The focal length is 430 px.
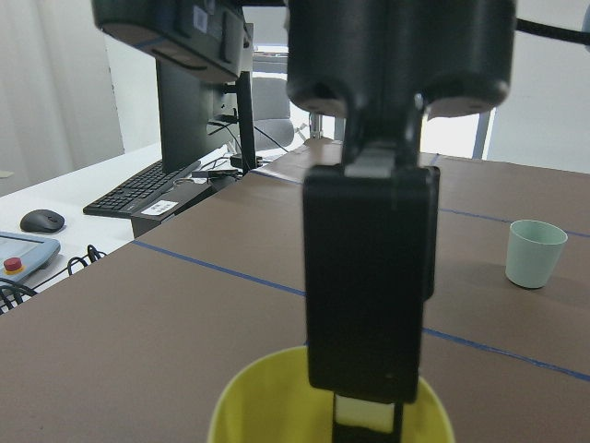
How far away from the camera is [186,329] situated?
1.841ft

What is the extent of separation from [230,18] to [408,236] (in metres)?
0.131

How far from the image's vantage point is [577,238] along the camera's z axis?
790 millimetres

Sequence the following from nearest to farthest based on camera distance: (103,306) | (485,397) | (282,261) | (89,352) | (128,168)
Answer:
(485,397), (89,352), (103,306), (282,261), (128,168)

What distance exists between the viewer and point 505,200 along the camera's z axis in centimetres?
94.6

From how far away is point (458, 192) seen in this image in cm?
98.8

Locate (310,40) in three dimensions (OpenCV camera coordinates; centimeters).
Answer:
(0.5, -5.9, 13.8)

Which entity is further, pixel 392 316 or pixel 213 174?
pixel 213 174

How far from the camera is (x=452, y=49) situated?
12.7cm

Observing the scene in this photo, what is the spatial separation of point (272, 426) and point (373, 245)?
0.088m

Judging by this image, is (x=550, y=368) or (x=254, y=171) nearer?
(x=550, y=368)

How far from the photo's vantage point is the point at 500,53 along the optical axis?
0.130 meters

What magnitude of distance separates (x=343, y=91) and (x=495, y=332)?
1.712 ft

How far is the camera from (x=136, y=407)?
1.477ft

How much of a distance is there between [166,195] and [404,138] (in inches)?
39.23

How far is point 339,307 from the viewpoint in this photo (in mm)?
127

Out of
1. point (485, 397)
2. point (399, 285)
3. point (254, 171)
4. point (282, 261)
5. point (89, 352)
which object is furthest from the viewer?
point (254, 171)

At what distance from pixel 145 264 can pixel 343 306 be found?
2.088 feet

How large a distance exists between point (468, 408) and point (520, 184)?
29.42 inches

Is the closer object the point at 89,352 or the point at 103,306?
the point at 89,352

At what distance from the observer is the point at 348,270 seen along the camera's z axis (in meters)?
0.122

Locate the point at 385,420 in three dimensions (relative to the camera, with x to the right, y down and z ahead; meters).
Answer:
(0.033, 0.071, 0.154)

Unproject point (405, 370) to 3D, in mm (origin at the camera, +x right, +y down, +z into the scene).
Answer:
(34, 45, 131)
